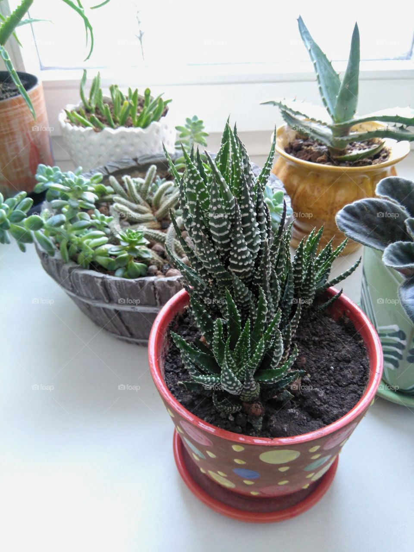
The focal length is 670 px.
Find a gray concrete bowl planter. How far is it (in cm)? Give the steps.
Location: (117, 292)
Edges: (98, 325), (164, 157)
Apparent size = √((164 - 98)² + (325 - 157)²) = 180 px
True size ≈ 14.4 cm
Depth = focal length · true size / apparent size = 670 · 14.4 / 180 = 53.6 cm
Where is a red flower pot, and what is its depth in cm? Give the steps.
Location: (259, 459)
Edges: (175, 455), (360, 419)
Apparent size = √((360 - 175)² + (455 - 419)²) = 188 px
True size ≈ 11.9 cm
Depth = focal length · true size / apparent size = 670 · 11.9 / 188 = 42.4 cm
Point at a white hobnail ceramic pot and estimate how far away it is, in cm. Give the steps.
Location: (115, 141)
Edges: (64, 143), (175, 138)
Apparent size = √((175 - 64)² + (143 - 138)²) = 111 px
True size ≈ 11.4 cm
Depth = focal length · true size / apparent size = 670 · 11.4 / 111 = 68.8 cm
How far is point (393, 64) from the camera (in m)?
0.76
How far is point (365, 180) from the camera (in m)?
0.61
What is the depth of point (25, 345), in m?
0.61
